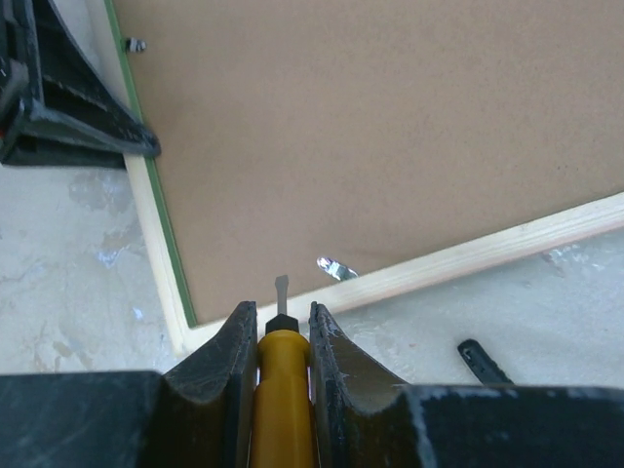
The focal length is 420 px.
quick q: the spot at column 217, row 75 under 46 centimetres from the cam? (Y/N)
Y
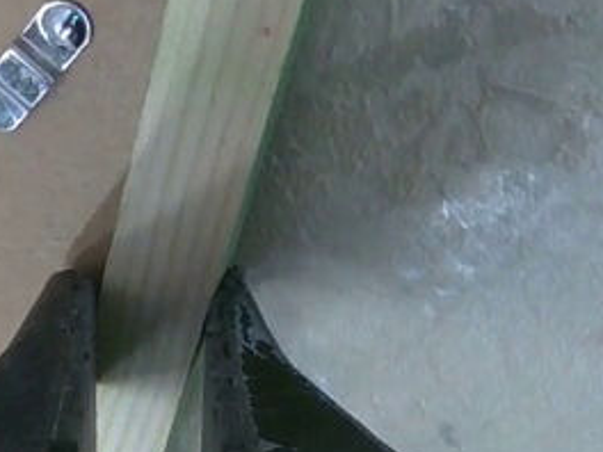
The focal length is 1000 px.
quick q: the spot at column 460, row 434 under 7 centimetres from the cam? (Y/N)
N
